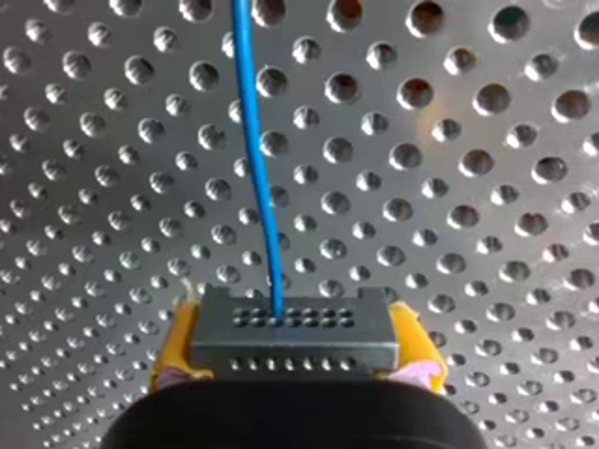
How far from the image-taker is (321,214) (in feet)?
0.619

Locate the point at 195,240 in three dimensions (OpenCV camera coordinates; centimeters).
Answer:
(-3.9, 0.6, 20.8)

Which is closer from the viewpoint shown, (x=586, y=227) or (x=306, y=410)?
(x=306, y=410)

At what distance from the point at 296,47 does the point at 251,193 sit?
0.174 ft

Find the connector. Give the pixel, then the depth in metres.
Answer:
(294, 330), 0.113 metres

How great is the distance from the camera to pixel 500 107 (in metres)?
0.156

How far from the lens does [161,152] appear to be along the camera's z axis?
185 millimetres

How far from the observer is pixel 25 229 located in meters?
0.222

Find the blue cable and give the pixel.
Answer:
(255, 141)

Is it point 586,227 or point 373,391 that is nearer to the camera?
point 373,391

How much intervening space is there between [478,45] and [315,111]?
47 mm

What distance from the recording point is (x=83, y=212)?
0.209 m

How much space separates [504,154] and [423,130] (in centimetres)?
2.4

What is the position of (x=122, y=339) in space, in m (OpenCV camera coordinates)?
(-0.082, 0.053, 0.257)

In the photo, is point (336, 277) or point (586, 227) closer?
point (586, 227)

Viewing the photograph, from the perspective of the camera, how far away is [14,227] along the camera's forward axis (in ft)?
0.738

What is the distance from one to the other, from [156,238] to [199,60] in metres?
0.076

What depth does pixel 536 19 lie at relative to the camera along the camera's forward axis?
139mm

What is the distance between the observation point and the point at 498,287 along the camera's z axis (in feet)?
0.639

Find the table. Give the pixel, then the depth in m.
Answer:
(493, 188), 0.171 m
